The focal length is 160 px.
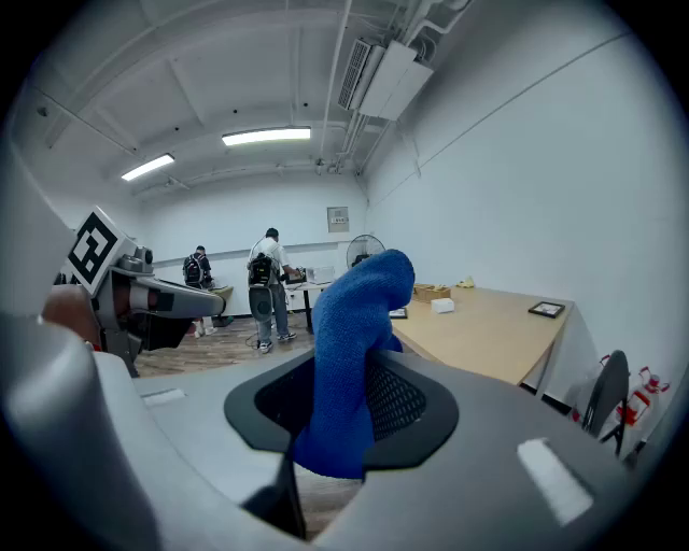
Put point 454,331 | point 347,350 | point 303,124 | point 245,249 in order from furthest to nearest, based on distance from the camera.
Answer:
1. point 245,249
2. point 303,124
3. point 454,331
4. point 347,350

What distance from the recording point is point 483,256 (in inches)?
43.61

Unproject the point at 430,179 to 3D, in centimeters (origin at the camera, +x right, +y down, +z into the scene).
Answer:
(95.7, -104.1, 158.1)

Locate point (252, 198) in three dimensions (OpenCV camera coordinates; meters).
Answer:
(-1.995, -1.548, 3.033)

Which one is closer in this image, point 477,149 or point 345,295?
point 345,295

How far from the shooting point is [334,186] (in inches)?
133.23

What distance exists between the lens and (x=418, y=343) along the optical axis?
0.53 meters

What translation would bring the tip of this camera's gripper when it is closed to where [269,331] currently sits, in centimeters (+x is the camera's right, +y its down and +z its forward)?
(-102.7, 78.1, 190.9)

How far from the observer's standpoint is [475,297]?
3.050 feet

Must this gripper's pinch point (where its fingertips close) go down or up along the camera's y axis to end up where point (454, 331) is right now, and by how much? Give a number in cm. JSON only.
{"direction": "down", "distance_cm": 19.3}

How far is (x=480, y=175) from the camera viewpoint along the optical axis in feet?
3.23

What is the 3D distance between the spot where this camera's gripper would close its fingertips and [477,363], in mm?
501

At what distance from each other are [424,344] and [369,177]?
3.50 m

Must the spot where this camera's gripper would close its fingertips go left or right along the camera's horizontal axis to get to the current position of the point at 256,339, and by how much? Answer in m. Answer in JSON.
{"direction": "left", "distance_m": 1.335}

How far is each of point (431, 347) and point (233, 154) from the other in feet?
13.08

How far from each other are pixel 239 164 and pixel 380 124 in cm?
274.1

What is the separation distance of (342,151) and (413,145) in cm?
143.8

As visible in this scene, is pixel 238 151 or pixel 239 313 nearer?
pixel 238 151

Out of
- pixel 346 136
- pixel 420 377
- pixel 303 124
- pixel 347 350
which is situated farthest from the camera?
pixel 346 136

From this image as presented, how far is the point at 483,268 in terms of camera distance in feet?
3.68

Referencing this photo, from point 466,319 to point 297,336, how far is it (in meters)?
2.19

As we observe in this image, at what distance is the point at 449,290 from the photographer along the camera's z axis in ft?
3.07

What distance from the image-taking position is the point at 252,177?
2997 mm

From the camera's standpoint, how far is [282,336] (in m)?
2.17

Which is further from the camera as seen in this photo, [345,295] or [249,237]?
[249,237]

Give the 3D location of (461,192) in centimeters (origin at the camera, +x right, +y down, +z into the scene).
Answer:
(105.8, -72.2, 121.9)

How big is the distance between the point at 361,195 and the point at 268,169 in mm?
2107
